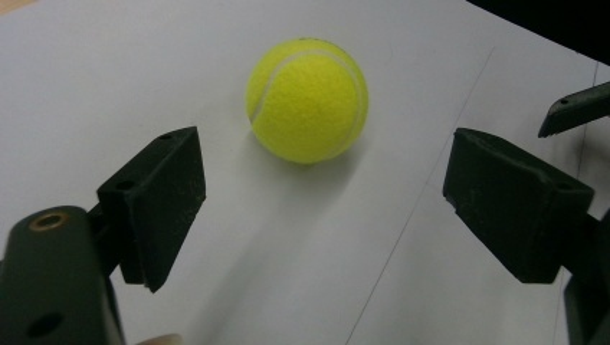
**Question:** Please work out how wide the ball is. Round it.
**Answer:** 6 centimeters

